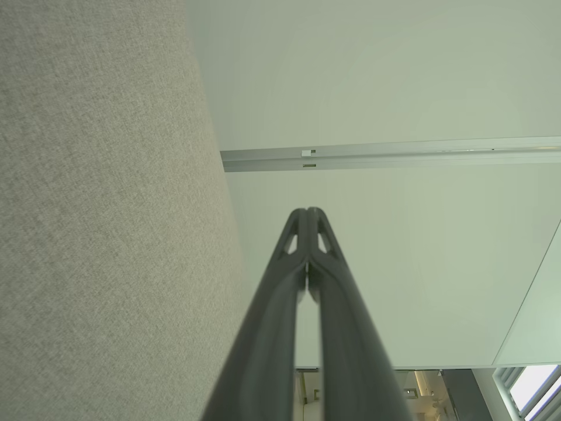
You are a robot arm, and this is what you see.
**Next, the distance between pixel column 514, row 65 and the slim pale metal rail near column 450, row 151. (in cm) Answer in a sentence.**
Going straight from pixel column 514, row 65 to the slim pale metal rail near column 450, row 151 covers 22.3 centimeters.

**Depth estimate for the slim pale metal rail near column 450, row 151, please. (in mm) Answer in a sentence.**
In camera coordinates, the slim pale metal rail near column 450, row 151 has a depth of 681 millimeters.

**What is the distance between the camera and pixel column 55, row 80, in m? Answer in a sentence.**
Relative to the camera, pixel column 55, row 80 sits at a depth of 0.158 meters.

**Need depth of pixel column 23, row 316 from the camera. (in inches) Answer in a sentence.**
Pixel column 23, row 316 sits 5.7 inches from the camera.

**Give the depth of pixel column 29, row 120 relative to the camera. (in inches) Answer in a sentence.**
The camera sees pixel column 29, row 120 at a depth of 5.7 inches.

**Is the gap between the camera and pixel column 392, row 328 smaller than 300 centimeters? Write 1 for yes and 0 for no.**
1

